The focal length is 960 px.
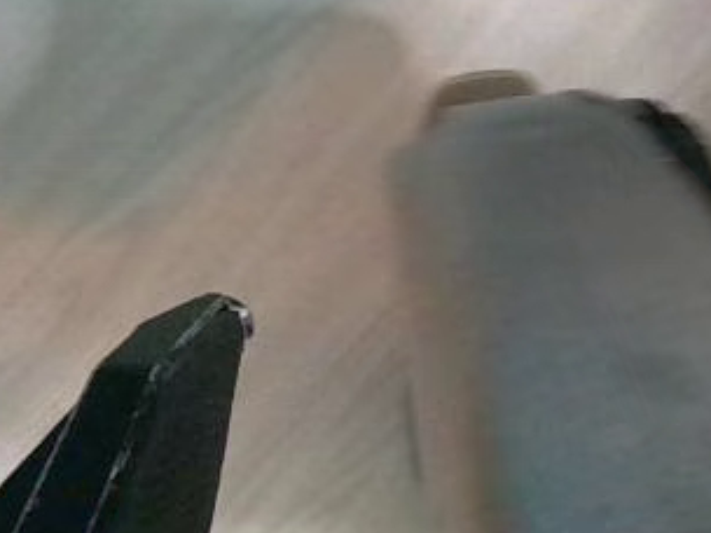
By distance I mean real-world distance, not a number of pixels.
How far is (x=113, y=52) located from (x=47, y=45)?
33 millimetres

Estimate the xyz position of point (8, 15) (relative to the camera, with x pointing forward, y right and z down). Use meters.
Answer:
(0.501, -0.175, -0.128)

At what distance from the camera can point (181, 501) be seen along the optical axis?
9.1cm

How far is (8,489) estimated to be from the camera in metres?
0.078

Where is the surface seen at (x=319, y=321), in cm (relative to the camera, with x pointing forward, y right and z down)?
(51.3, -1.8, 3.0)

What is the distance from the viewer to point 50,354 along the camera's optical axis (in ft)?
1.688

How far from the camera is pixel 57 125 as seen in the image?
1.655ft

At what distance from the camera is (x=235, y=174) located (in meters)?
0.506

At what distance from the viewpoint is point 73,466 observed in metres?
0.079

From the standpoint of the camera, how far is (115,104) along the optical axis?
50.3 cm

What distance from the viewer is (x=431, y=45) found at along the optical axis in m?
0.500

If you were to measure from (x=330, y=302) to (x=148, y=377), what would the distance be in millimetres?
426

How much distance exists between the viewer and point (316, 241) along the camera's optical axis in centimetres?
51.0

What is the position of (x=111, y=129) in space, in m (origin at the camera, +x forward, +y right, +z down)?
(0.504, -0.124, -0.071)
